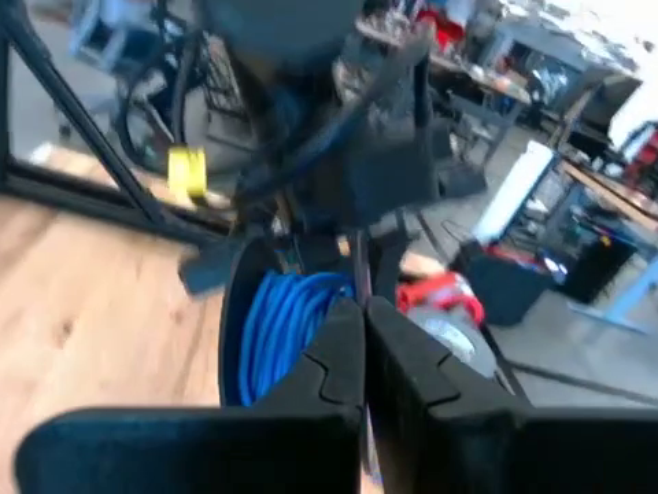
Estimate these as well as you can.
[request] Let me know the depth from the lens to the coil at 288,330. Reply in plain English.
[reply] In this image, the depth of the coil at 288,330 is roughly 127 mm.
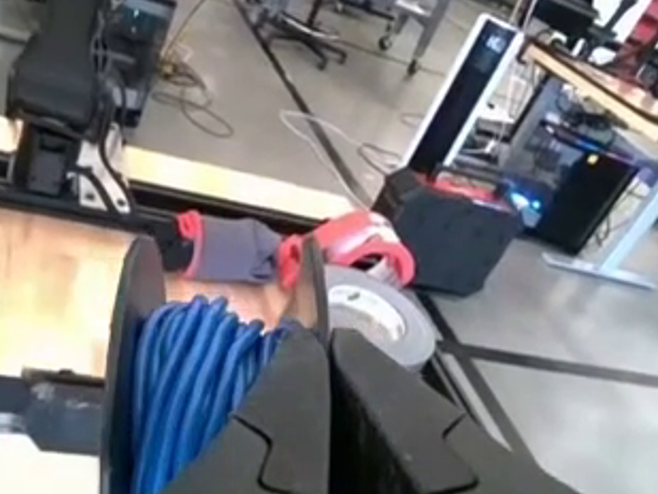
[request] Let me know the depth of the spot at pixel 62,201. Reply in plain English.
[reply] In this image, the depth of the spot at pixel 62,201 is roughly 628 mm.
